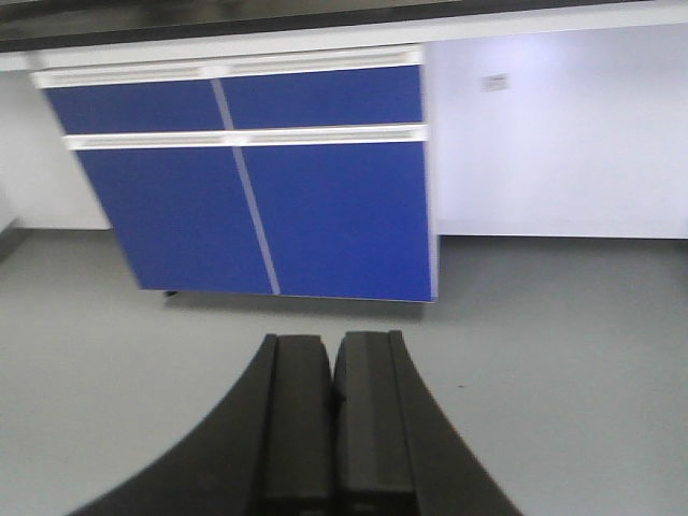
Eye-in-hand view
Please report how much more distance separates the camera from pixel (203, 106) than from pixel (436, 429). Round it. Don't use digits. ninety-five centimetres
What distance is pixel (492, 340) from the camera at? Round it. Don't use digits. one hundred twenty-two centimetres
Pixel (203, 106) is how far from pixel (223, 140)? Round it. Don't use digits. eight centimetres
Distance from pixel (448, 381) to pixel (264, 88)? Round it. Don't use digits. seventy-two centimetres
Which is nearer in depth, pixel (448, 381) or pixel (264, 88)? pixel (264, 88)
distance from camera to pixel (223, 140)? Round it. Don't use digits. one hundred seven centimetres
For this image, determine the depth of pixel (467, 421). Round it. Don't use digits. one hundred six centimetres
